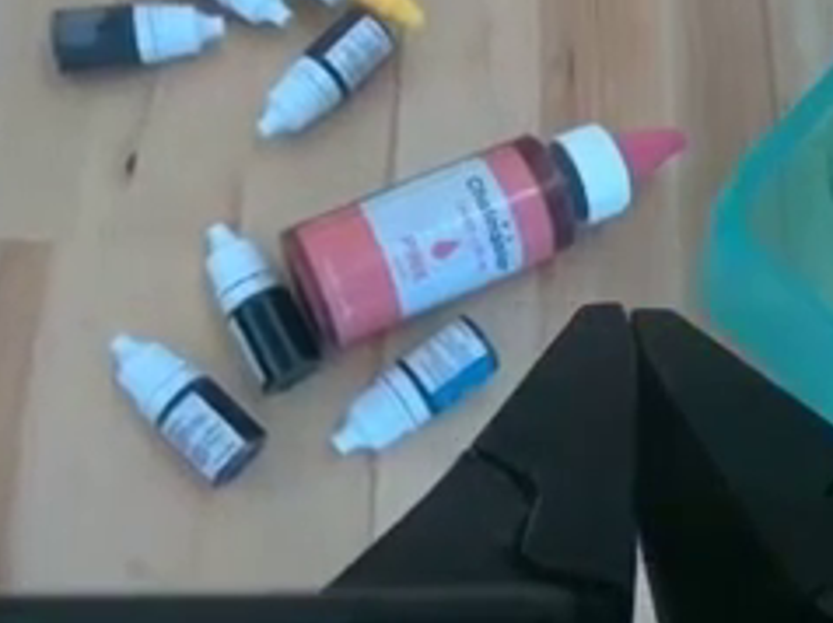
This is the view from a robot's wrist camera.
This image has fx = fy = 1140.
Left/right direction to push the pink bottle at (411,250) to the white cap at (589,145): right.
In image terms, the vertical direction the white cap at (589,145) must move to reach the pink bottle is down.
